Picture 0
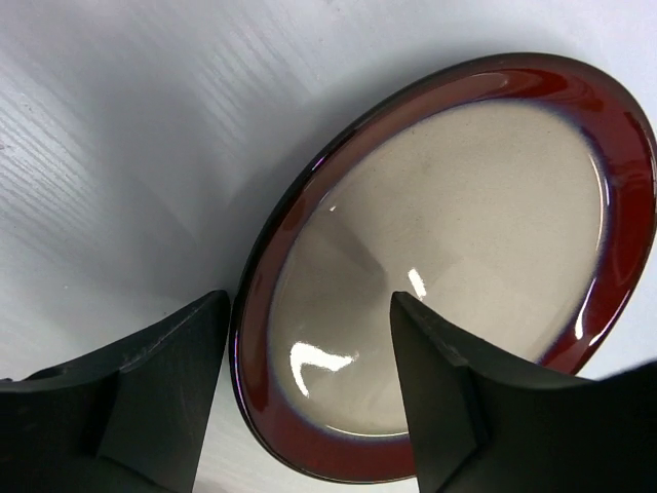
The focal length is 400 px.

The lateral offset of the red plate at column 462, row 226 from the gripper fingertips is 0.063 metres to the right.
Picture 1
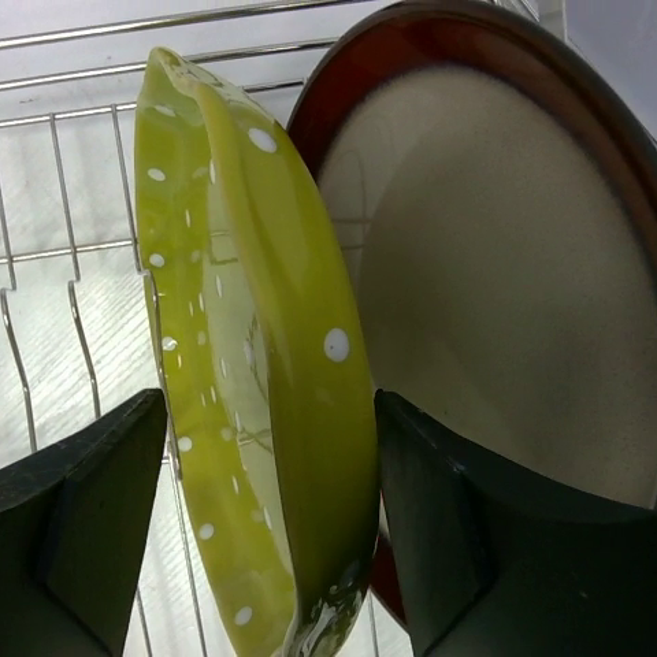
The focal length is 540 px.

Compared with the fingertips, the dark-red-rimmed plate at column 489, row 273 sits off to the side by 0.058 metres to the right.
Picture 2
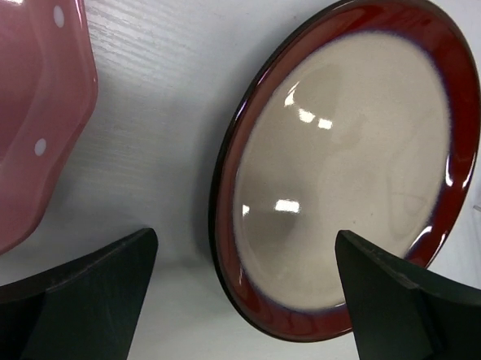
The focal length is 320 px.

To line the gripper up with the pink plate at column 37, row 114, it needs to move 0.066 metres to the left.
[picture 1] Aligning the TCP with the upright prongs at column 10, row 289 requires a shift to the left.
